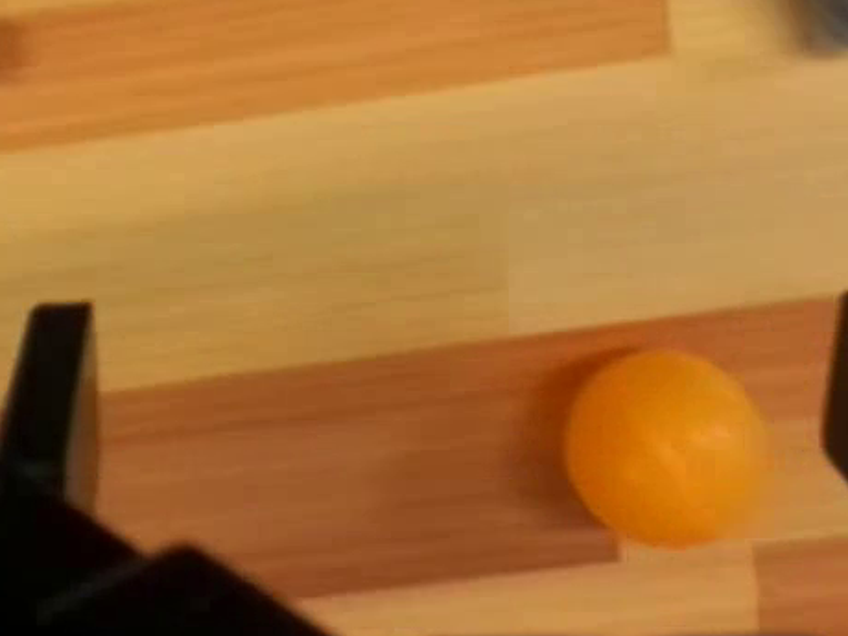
Q: In the picture, is moving to the orange ball from the centre a move away from or towards the left edge?
(a) away from
(b) towards
A: a
Q: Someone directly behind the camera, looking where it looks, wants to face the orange ball. Should they turn right or left?
(a) left
(b) right
A: b
